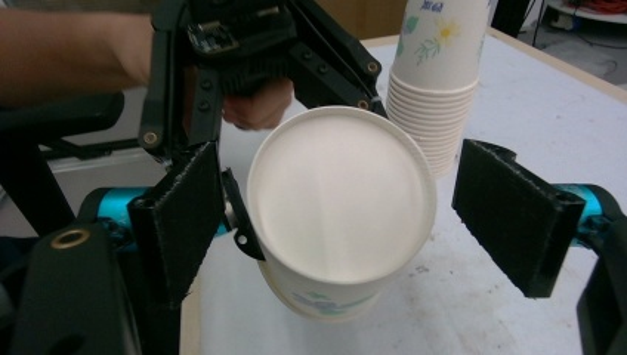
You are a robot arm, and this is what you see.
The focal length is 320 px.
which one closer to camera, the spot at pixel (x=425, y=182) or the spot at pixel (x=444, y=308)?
The spot at pixel (x=425, y=182), by the look of it.

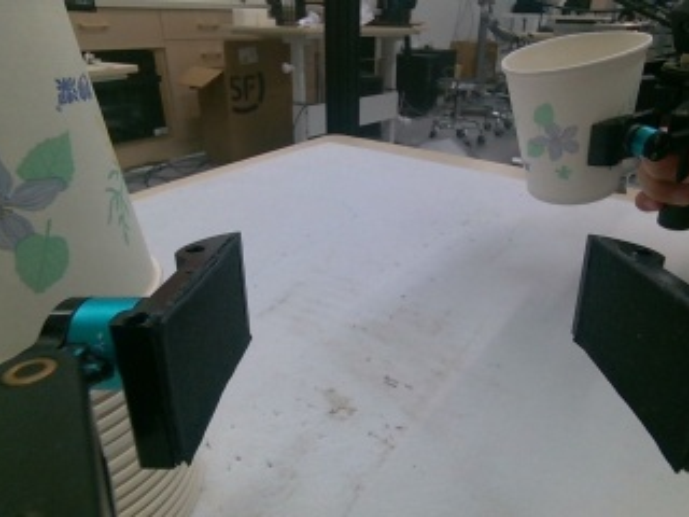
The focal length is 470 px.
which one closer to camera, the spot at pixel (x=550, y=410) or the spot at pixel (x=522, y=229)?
The spot at pixel (x=550, y=410), by the look of it.

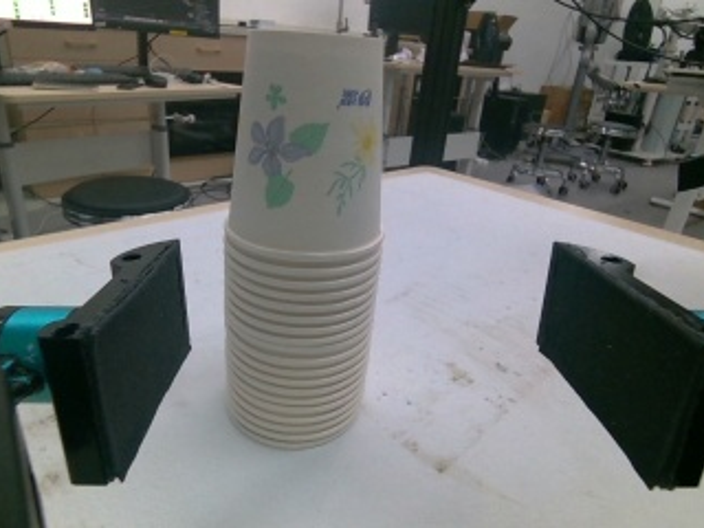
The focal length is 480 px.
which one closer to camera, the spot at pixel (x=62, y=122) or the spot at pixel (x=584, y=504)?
The spot at pixel (x=584, y=504), by the look of it.

